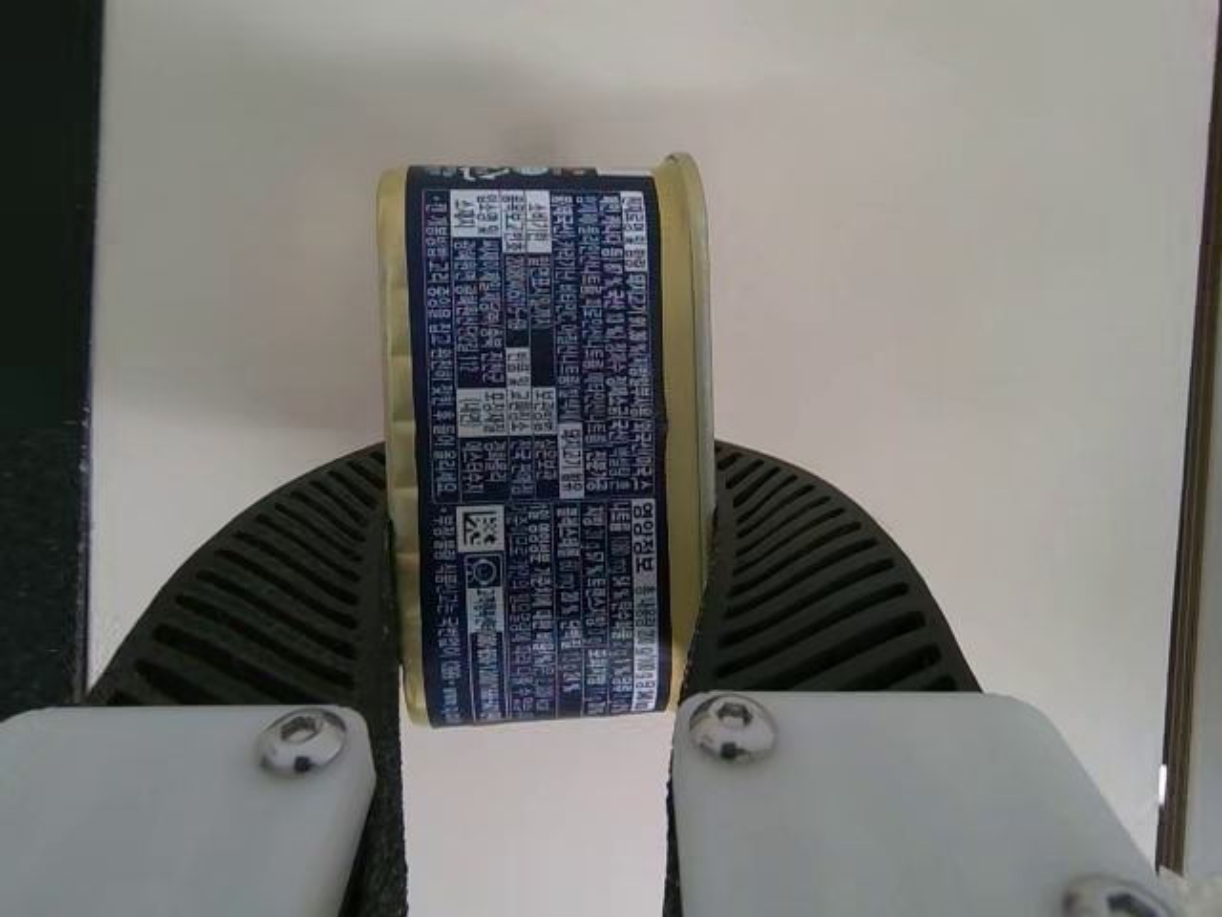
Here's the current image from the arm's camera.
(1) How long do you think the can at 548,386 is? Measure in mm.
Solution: 78 mm
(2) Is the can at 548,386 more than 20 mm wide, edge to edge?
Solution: yes
